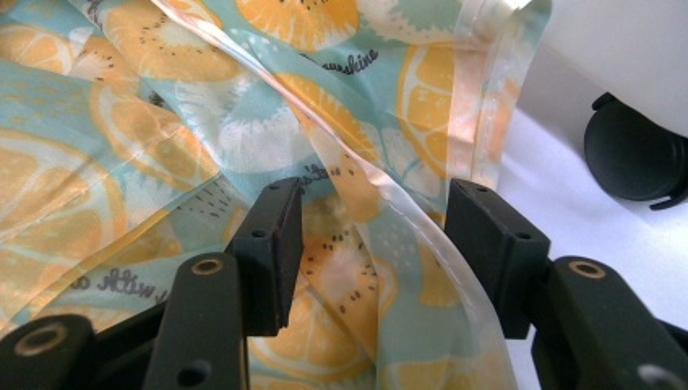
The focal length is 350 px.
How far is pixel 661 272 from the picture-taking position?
106 mm

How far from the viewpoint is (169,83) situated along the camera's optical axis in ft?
0.334

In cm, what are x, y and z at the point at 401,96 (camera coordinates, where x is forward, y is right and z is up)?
(10.2, 1.7, 2.8)

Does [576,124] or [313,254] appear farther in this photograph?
[576,124]

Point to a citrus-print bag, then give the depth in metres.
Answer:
(122, 147), 0.095 metres

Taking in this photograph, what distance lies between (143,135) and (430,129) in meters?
0.079

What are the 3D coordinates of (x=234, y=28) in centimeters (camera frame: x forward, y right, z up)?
(10.4, -3.2, 4.9)

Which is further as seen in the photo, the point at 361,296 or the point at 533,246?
the point at 361,296

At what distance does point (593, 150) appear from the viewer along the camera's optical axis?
11.1 cm

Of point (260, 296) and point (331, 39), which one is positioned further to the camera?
point (331, 39)

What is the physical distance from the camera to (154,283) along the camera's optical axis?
9.0 cm

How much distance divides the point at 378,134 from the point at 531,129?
0.196 feet

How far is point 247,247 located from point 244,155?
3.7 cm

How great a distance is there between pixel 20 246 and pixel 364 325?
8.7cm

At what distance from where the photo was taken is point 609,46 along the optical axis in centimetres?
7.2

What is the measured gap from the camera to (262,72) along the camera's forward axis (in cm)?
10.0

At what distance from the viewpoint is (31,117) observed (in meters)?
0.100

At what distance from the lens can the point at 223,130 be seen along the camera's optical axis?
0.095m
